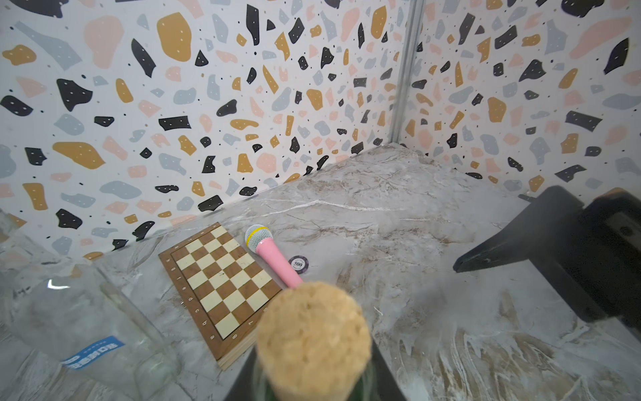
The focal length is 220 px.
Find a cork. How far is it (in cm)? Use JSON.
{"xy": [326, 351], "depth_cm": 6.5}
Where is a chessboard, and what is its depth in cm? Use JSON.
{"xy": [225, 287], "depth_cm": 36.1}
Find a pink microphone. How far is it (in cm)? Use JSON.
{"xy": [259, 240], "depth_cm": 41.8}
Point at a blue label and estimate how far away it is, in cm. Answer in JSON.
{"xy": [108, 344], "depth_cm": 20.6}
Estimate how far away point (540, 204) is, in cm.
14.9
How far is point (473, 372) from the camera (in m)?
0.30
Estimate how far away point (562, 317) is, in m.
0.35
